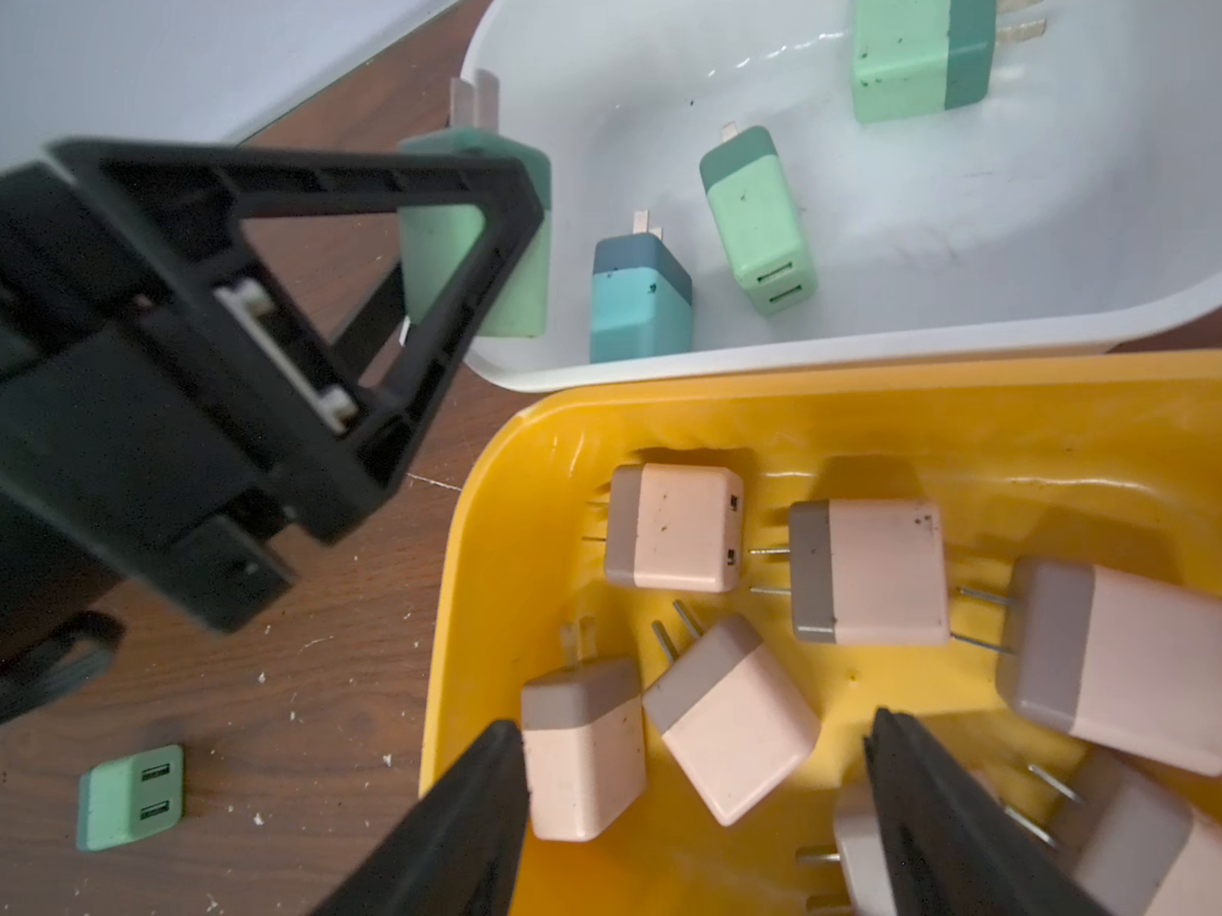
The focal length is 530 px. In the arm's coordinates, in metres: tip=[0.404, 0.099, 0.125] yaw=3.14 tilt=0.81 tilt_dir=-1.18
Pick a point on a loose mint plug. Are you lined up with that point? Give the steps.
Loose mint plug: pixel (130, 800)
Where the gripper would land if it went straight down: (776, 692)
Error right in the picture: about -0.364 m
Error up in the picture: about -0.073 m
Picture right, in the arm's axes = (cos(yaw), sin(yaw)) = (cos(3.14), sin(3.14)) = (-1.000, 0.002)
Picture up, in the arm's axes = (-sin(yaw), cos(yaw)) = (-0.002, -1.000)
Move = error right * picture right + error up * picture up = -0.364 * (-1.000, 0.002) + (-0.073) * (-0.002, -1.000) = (0.364, 0.072) m
New position = tip + move = (0.404, 0.099) + (0.364, 0.072) = (0.768, 0.171) m
Distance to move = sqrt(0.364^2 + 0.072^2) = 0.371 m
Lined up (within 0.02 m)? 0.371 >= 0.02, so no
